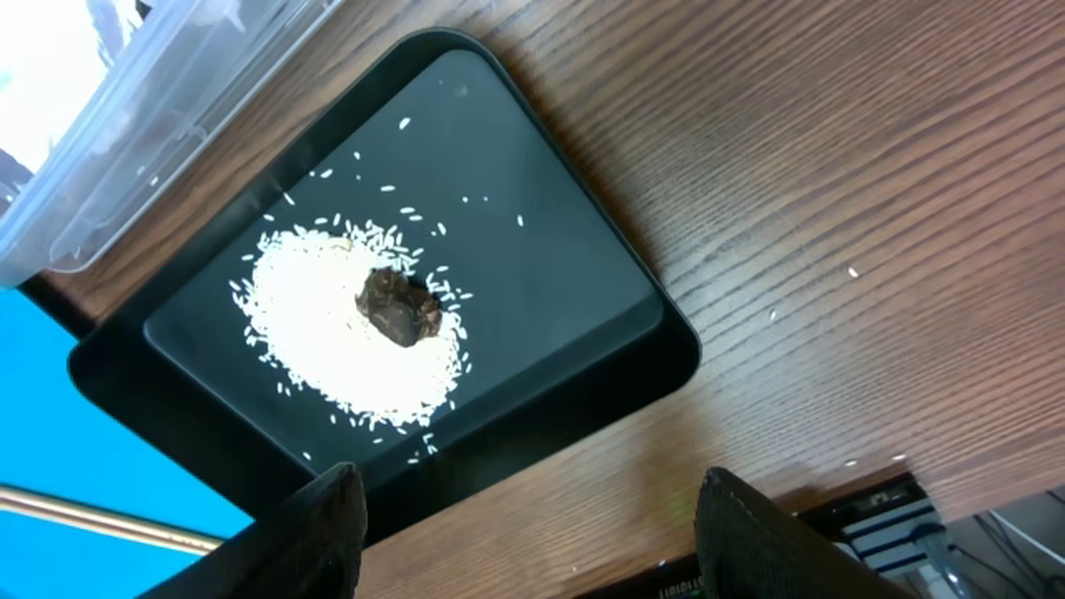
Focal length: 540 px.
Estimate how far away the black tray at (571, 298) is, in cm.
27.3
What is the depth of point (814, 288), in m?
0.266
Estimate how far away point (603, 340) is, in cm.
28.7
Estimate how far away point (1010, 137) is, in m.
0.228
